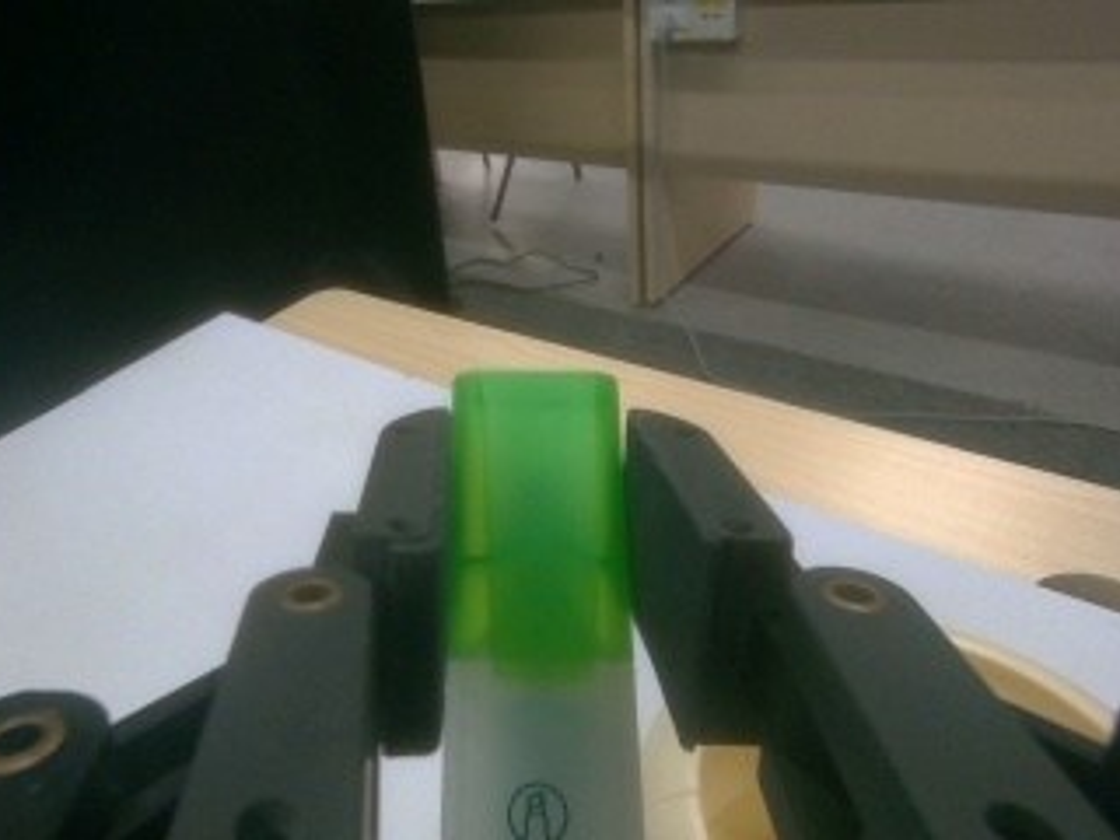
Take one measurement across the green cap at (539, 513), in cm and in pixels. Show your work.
Actual size ≈ 3.8 cm
Edge pixels: (539, 372), (539, 677)
Apparent size = 677 − 372 = 305 px
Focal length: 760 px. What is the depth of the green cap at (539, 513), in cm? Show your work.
Distance from the camera = focal length × actual size ÷ apparent size = 760 × 3.8 ÷ 305 = 9.5 cm
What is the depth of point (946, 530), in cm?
33.6
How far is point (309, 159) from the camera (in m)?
1.286
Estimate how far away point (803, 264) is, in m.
1.870
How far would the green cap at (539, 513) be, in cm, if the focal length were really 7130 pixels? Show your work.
Distance from the camera = focal length × actual size ÷ apparent size = 7130 × 3.8 ÷ 305 = 88.8 cm
